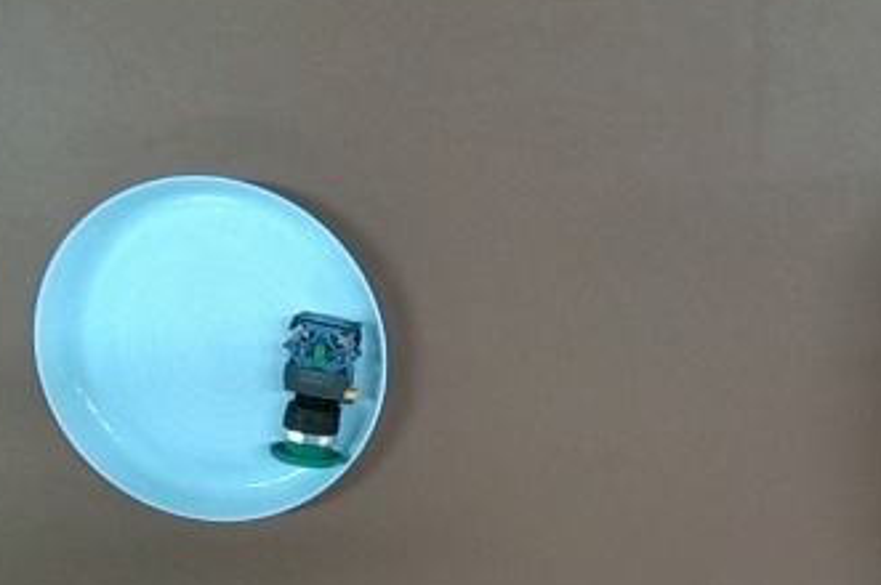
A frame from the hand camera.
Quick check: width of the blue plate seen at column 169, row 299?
186 mm
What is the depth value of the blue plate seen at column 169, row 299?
550 mm
